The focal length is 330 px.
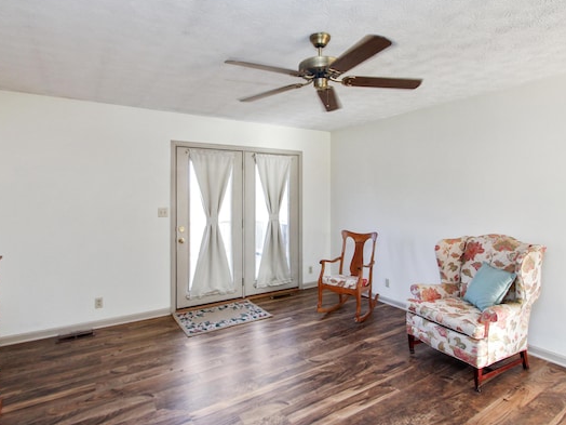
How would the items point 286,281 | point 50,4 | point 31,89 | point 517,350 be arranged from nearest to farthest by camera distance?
point 50,4 → point 517,350 → point 31,89 → point 286,281

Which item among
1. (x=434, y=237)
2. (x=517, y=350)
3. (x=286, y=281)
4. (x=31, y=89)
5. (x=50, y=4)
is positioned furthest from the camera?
(x=286, y=281)

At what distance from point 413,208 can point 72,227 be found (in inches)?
151

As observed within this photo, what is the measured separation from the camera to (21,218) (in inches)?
133

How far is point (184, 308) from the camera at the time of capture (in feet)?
13.9

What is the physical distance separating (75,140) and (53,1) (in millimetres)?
2114

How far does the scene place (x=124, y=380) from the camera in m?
2.71

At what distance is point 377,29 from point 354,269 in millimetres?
3101

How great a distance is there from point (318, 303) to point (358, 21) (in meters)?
3.42

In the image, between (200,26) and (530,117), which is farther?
(530,117)

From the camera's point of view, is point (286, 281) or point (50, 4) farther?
point (286, 281)

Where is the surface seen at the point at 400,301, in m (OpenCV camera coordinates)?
(1.52, 1.14, 4.25)

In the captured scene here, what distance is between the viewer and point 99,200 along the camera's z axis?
3.71 m

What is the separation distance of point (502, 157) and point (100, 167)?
4.16 metres

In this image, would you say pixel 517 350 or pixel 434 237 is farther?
pixel 434 237

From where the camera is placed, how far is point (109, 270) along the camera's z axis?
379 cm

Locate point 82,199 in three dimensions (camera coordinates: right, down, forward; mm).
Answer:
(-2129, -141, 3628)

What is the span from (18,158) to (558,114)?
499 cm

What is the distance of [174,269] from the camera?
415 cm

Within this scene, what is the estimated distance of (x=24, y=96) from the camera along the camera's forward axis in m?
3.34

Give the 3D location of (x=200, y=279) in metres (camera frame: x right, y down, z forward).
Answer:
(-1.06, 0.86, 4.35)

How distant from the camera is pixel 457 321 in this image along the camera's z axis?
2562 mm

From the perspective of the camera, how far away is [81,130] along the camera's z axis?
142 inches
